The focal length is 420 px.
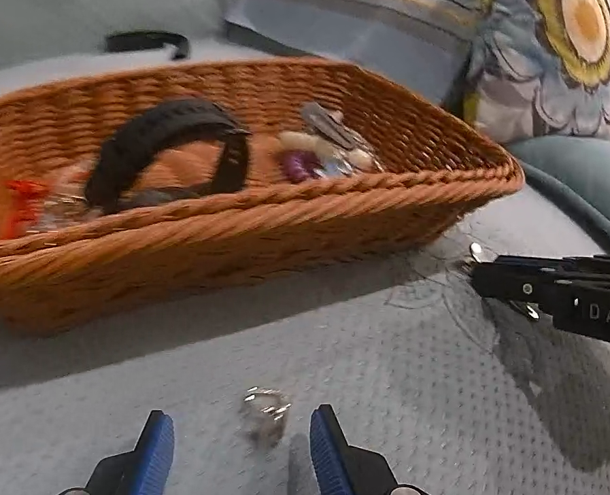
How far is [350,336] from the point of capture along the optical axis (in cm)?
17.4

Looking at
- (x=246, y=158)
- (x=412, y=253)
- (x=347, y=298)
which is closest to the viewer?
(x=246, y=158)

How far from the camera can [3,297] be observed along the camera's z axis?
0.110 m

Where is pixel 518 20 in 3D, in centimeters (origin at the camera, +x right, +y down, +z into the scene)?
(25.2, -26.8, 38.5)

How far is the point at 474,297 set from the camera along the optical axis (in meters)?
0.211

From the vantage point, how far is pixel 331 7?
0.694m

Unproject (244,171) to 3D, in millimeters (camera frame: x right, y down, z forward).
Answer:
(-25, -33, 177)

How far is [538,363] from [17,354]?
9.37 inches

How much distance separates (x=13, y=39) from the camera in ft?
2.363

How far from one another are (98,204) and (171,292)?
0.047m

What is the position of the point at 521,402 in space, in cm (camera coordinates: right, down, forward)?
(9.9, 6.3, 15.9)

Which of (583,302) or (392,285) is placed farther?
(392,285)

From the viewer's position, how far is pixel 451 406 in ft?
0.499

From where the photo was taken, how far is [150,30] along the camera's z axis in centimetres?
88.7

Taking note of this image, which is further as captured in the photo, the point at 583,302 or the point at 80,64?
the point at 80,64

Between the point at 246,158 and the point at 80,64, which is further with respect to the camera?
the point at 80,64

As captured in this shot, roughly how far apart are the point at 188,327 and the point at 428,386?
10.1cm

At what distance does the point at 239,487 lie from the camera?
0.113 metres

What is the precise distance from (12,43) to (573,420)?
3.710 ft

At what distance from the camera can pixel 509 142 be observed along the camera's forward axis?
45.4 centimetres

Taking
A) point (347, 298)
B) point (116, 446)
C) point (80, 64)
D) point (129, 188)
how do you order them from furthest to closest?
point (80, 64), point (347, 298), point (129, 188), point (116, 446)

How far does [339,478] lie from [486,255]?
207 millimetres

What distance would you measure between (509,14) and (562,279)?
0.386m
